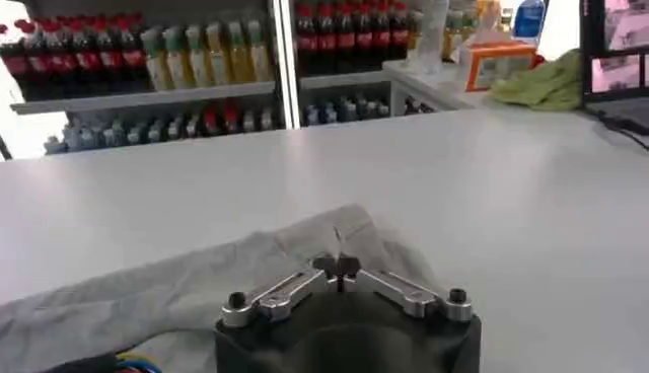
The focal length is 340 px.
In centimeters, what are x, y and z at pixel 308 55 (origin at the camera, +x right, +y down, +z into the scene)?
(-7.3, -50.6, 123.2)

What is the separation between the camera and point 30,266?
0.294 metres

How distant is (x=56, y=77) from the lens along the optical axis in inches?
44.08

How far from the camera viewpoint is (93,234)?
0.332 metres

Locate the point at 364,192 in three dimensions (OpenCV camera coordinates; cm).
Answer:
(4.1, -0.1, 38.4)

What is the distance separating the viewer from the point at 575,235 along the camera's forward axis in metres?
0.302

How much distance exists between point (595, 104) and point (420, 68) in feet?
1.548

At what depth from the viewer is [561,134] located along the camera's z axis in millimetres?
510

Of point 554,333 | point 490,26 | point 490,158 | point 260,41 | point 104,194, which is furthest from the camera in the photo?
point 260,41

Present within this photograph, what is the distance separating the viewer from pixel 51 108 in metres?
1.135

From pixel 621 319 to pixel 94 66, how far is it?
142.9 cm

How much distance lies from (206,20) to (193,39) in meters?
0.325

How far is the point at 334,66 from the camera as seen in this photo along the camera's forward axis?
1277mm

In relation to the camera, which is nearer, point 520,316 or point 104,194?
point 520,316

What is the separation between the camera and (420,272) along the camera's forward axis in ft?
0.871

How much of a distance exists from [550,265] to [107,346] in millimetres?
335

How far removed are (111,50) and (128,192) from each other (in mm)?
980

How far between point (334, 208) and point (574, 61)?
1.877 feet

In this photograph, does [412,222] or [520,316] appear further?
[412,222]

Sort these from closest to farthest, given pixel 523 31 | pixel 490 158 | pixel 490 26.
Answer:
pixel 490 158
pixel 523 31
pixel 490 26

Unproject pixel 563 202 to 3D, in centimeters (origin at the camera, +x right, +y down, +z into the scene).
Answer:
(24.6, 1.0, 34.9)

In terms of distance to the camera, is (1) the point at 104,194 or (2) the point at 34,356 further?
(1) the point at 104,194

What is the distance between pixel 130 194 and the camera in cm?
40.0
